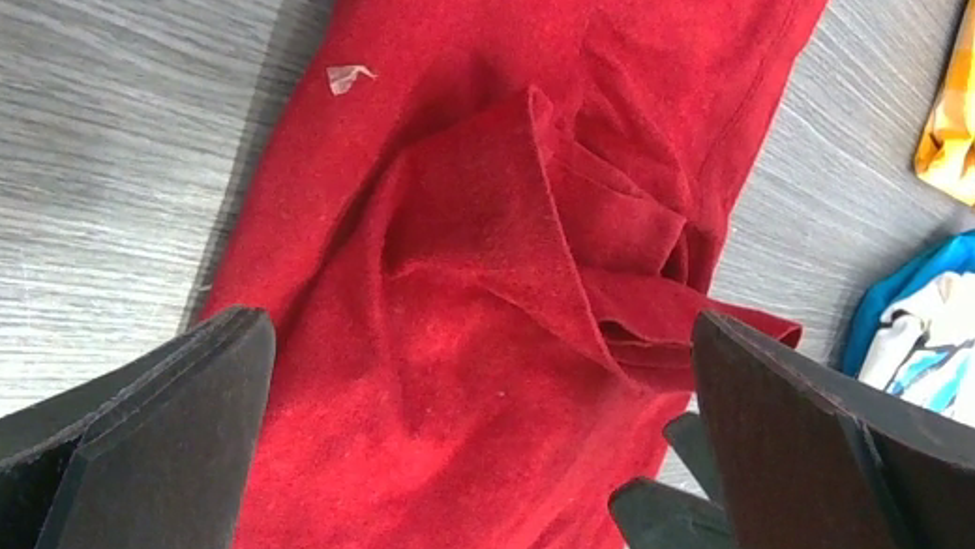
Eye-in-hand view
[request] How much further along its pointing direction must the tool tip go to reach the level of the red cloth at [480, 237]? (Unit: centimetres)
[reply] about 4.4cm
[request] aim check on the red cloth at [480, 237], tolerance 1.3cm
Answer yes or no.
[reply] no
